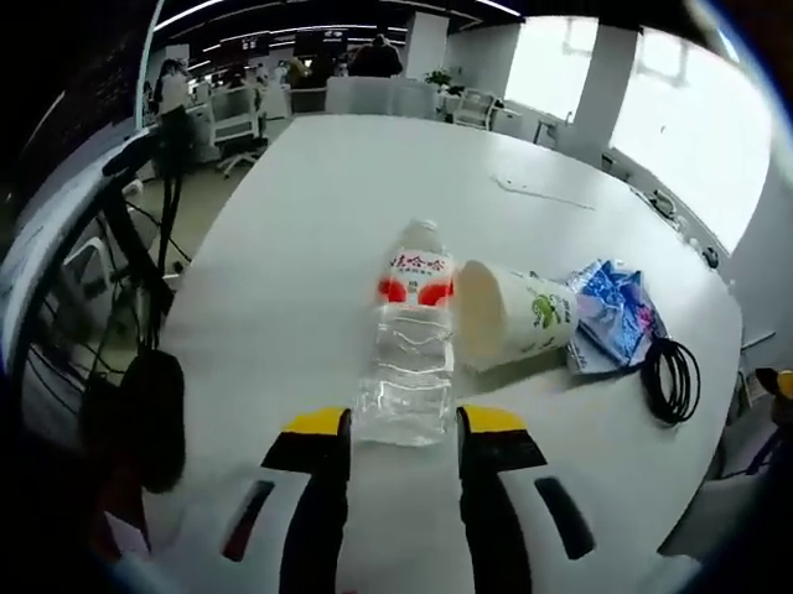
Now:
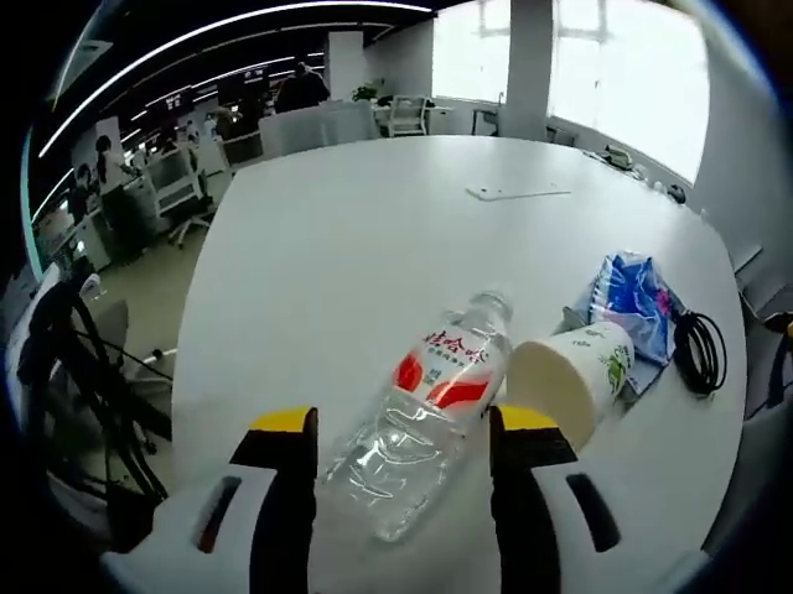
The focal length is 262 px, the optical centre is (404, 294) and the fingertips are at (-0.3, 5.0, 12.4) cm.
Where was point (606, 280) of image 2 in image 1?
[589, 275]
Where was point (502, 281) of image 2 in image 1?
[490, 247]
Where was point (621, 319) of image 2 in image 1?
[586, 303]
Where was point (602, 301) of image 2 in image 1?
[575, 287]
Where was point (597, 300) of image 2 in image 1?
[571, 285]
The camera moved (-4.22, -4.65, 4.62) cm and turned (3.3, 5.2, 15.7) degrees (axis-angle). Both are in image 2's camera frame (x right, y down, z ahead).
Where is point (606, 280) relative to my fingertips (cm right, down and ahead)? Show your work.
Match in image 1: (589, 275)
Lens distortion: too large to triangulate
Depth ≈ 22.1 cm
Right of the camera ≈ 21.8 cm
Down from the camera ≈ -1.6 cm
From the fingertips = (right, down, depth) − fingertips = (21.8, -1.6, 22.1) − (-0.3, 5.0, 12.4) = (22.1, -6.6, 9.7) cm
Between the fingers? no
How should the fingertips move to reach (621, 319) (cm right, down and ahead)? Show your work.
Match in image 1: (586, 303)
Lens distortion: too large to triangulate
Depth ≈ 17.0 cm
Right of the camera ≈ 19.0 cm
Down from the camera ≈ 2.2 cm
From the fingertips = (right, down, depth) − fingertips = (19.0, 2.2, 17.0) − (-0.3, 5.0, 12.4) = (19.3, -2.8, 4.6) cm
Between the fingers? no
